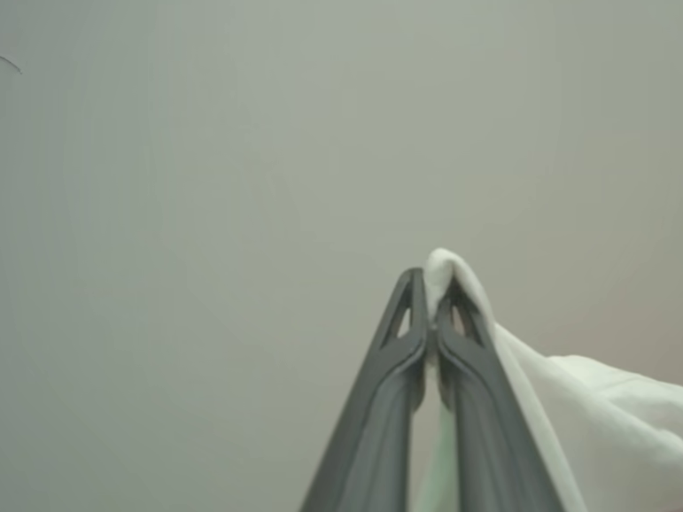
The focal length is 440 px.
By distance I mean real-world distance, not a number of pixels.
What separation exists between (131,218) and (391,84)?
0.771ft

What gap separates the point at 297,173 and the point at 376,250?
3.46 inches

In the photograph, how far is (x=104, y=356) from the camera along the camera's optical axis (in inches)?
14.93

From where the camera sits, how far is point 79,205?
0.38 metres

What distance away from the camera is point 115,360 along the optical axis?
379 millimetres

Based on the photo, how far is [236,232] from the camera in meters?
0.37

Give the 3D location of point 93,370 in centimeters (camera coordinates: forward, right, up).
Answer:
(38.1, -19.8, -9.3)

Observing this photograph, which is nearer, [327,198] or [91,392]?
[327,198]

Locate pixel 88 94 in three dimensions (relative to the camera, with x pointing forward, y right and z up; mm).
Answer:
(380, -203, 132)

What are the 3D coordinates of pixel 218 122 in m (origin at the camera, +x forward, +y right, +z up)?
(0.369, -0.098, 0.109)

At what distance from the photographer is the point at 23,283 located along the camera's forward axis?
0.39 m

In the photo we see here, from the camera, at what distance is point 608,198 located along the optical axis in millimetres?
312

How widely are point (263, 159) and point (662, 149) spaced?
1.053ft

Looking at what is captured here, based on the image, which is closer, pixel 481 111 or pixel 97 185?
pixel 481 111

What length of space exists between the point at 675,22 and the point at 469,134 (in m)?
0.20

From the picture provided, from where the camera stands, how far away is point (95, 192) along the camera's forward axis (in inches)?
14.91

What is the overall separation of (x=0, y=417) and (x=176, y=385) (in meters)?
0.15

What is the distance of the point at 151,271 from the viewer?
0.37 metres

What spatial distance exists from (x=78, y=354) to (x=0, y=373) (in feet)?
0.23

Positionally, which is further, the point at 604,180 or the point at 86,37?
the point at 86,37

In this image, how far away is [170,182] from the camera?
37.2 cm
